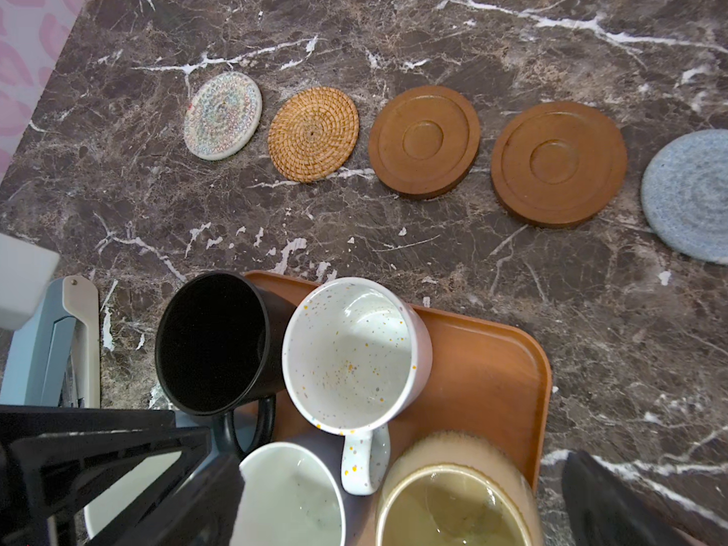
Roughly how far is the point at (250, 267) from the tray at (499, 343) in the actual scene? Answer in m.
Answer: ~0.257 m
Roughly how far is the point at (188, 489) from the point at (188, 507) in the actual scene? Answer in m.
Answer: ~0.005 m
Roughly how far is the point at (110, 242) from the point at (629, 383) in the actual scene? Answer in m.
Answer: ~0.554 m
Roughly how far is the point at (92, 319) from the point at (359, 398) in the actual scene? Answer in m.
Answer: ~0.329 m
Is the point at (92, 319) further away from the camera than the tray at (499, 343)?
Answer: Yes
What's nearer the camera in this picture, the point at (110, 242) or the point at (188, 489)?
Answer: The point at (188, 489)
